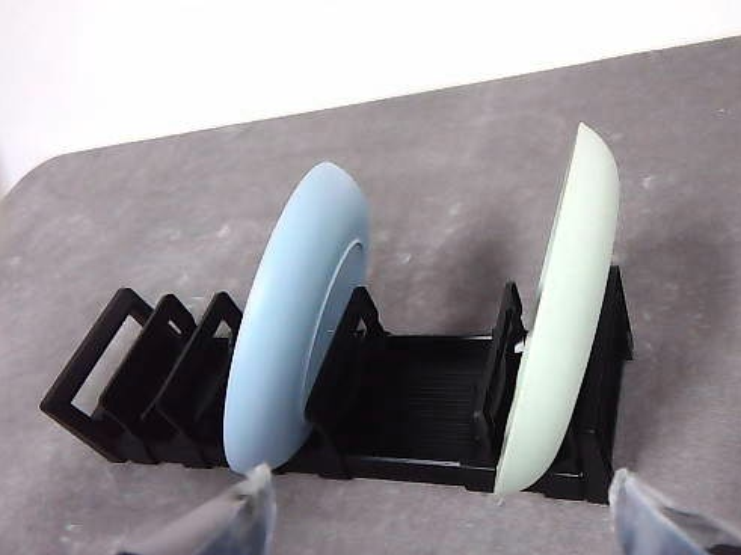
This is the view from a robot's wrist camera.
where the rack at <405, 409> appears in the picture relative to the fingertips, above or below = Above.
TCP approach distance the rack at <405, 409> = 32 cm.
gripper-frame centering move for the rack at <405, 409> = 3 cm left / 14 cm down.
